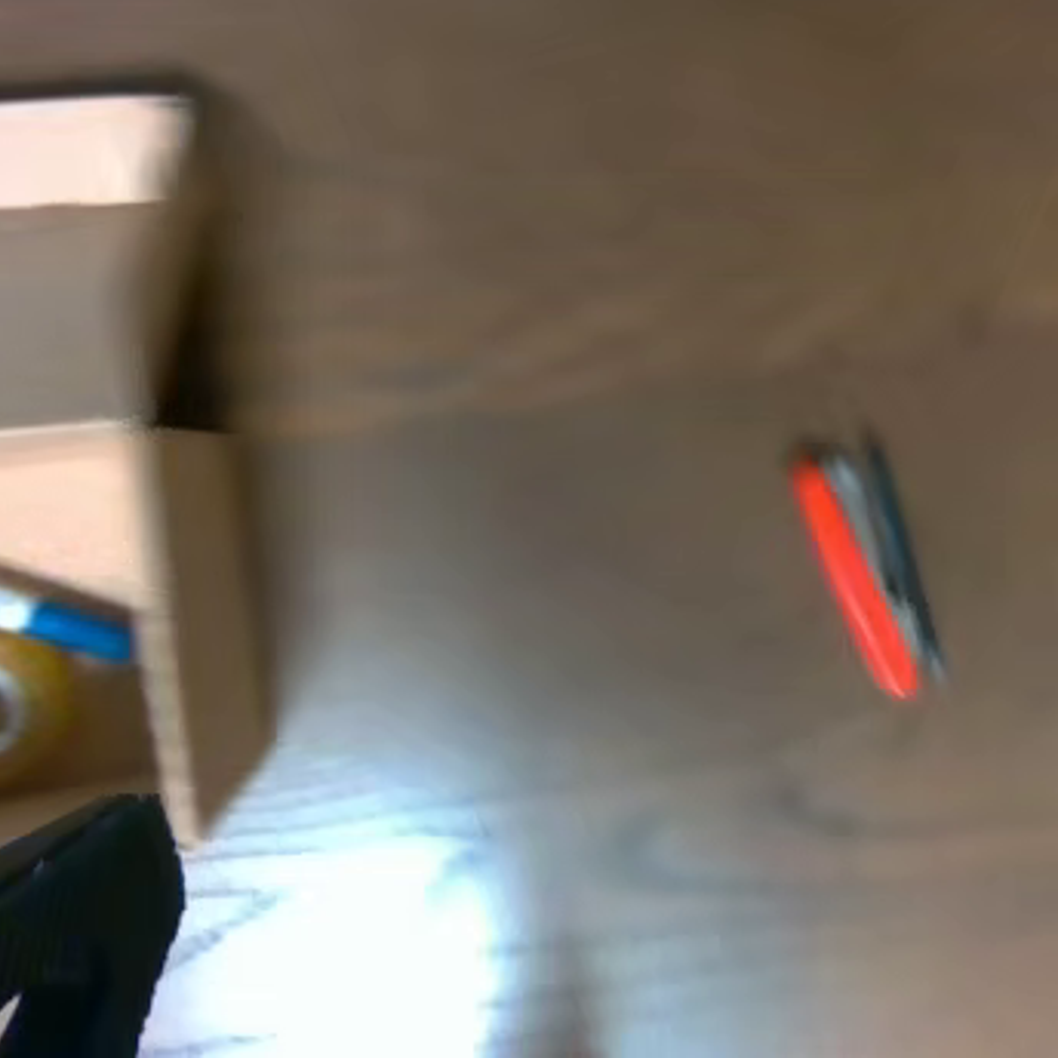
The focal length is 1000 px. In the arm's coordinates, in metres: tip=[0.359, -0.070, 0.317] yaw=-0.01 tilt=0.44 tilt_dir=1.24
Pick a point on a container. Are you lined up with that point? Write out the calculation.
Container: at (198, 613)
Spot straight below the gripper: (550, 575)
Gap right in the image ≈ -0.123 m
Gap up in the image ≈ -0.007 m
Image right, in the arm's axes = (cos(yaw), sin(yaw)) = (cos(-0.01), sin(-0.01)) = (1.000, -0.010)
Image up, in the arm's axes = (-sin(yaw), cos(yaw)) = (0.010, 1.000)
Move = gap right × image right + gap up × image up = -0.123 × (1.000, -0.010) + (-0.007) × (0.010, 1.000) = (-0.123, -0.006) m
New position = tip + move = (0.359, -0.070) + (-0.123, -0.006) = (0.236, -0.076) m
Length of the move = √((-0.123)² + (-0.006)²) = 0.123 m
Lined up (within 0.02 m)? 0.123 ≥ 0.02, so no
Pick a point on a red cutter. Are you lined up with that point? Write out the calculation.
Red cutter: at (862, 573)
Spot straight below the gripper: (550, 575)
Gap right in the image ≈ 0.129 m
Gap up in the image ≈ 0.002 m
Image right, in the arm's axes = (cos(yaw), sin(yaw)) = (cos(-0.01), sin(-0.01)) = (1.000, -0.010)
Image up, in the arm's axes = (-sin(yaw), cos(yaw)) = (0.010, 1.000)
Move = gap right × image right + gap up × image up = 0.129 × (1.000, -0.010) + 0.002 × (0.010, 1.000) = (0.129, 0.001) m
New position = tip + move = (0.359, -0.070) + (0.129, 0.001) = (0.488, -0.069) m
Length of the move = √(0.129² + 0.001²) = 0.129 m
Lined up (within 0.02 m)? 0.129 ≥ 0.02, so no
